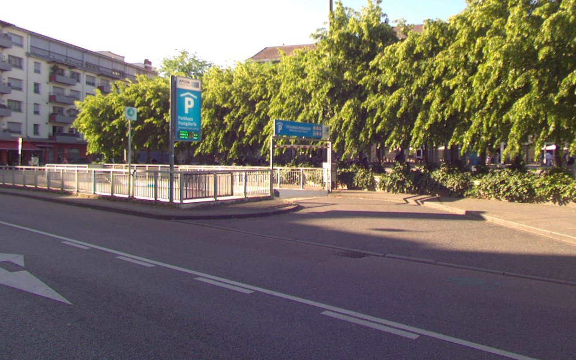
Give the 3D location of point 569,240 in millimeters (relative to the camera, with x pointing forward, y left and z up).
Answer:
(8672, -5340, -1113)

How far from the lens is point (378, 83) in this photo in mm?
18840

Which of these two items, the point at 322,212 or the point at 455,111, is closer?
the point at 322,212

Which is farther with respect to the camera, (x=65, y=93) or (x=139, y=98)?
(x=65, y=93)

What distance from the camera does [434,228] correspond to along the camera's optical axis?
10266mm

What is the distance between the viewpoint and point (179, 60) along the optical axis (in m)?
51.2

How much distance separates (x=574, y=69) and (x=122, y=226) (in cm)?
1370

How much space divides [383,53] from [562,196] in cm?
848

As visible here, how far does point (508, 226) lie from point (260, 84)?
18.6 metres

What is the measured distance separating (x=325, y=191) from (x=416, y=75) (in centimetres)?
613

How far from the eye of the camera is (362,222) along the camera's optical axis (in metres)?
11.2

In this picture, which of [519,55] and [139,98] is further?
[139,98]

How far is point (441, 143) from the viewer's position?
16.7m

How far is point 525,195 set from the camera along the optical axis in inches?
555

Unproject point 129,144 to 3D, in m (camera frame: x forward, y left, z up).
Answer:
(33.43, 11.75, 2.60)

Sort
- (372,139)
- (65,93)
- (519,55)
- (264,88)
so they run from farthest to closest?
(65,93) > (264,88) > (372,139) > (519,55)

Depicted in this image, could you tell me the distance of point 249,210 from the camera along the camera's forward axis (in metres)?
13.0

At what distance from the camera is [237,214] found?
12259mm

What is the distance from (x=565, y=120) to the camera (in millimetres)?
13554

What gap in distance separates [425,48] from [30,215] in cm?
1396

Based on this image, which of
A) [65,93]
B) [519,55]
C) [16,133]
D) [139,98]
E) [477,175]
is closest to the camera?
[519,55]

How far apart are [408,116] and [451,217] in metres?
6.01

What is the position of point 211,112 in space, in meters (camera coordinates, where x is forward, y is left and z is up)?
(28.47, 4.83, 4.19)
